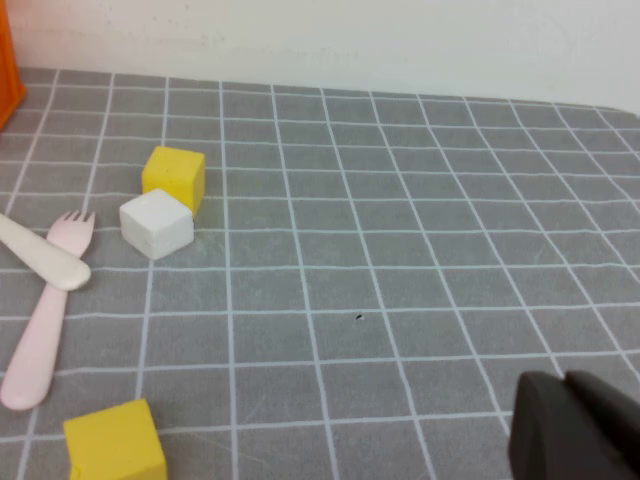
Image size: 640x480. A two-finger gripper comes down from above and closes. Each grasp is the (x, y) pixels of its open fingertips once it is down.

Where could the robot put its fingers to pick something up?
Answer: [[114, 187], [228, 232]]

